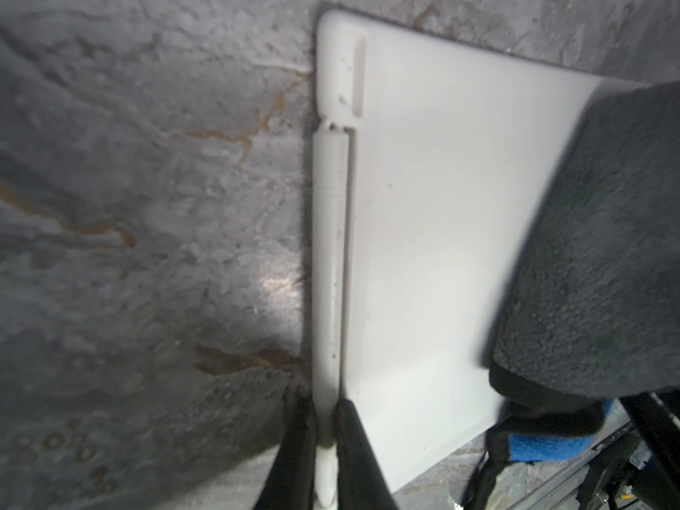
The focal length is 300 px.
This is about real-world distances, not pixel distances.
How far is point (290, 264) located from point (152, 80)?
0.137 feet

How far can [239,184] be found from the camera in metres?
0.060

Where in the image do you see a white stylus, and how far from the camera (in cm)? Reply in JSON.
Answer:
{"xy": [330, 271], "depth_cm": 7.5}

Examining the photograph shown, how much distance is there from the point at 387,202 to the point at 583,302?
83 mm

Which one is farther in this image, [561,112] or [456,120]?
[561,112]

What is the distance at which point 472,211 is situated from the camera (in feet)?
0.316

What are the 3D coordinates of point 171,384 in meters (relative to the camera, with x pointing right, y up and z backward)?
(-0.037, -0.027, -0.066)

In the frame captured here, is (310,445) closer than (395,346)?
Yes

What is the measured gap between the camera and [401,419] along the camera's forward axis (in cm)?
11.8

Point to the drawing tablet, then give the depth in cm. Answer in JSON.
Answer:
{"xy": [422, 225], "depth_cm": 8.8}

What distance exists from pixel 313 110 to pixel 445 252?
58 mm

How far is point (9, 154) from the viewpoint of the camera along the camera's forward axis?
0.042 metres

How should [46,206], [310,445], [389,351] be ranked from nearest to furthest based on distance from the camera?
[46,206]
[310,445]
[389,351]

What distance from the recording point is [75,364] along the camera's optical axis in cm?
5.6

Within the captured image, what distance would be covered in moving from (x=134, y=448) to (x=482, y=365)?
0.429ft

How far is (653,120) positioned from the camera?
0.100 m

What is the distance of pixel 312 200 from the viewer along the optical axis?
0.229ft

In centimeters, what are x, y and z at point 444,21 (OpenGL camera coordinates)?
(2.5, 5.2, -7.2)

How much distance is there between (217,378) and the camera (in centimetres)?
7.1
